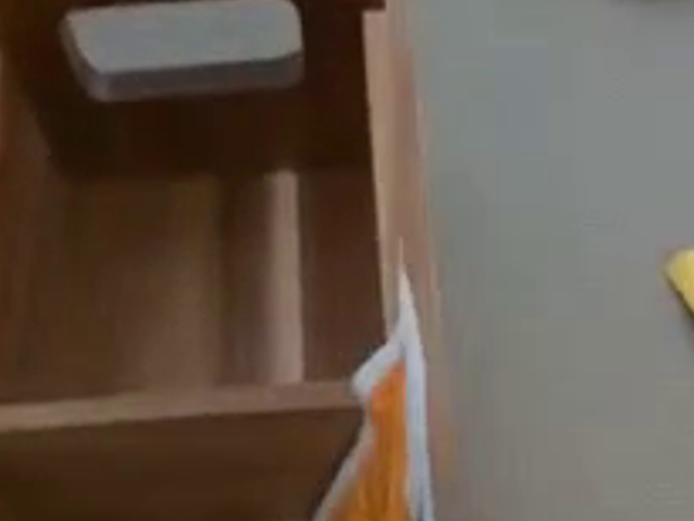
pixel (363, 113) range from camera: 213 mm
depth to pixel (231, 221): 221 mm
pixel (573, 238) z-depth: 225 mm
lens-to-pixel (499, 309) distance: 216 mm
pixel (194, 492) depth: 169 mm
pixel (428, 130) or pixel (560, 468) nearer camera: Pixel (560, 468)
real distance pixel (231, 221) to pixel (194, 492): 68 mm
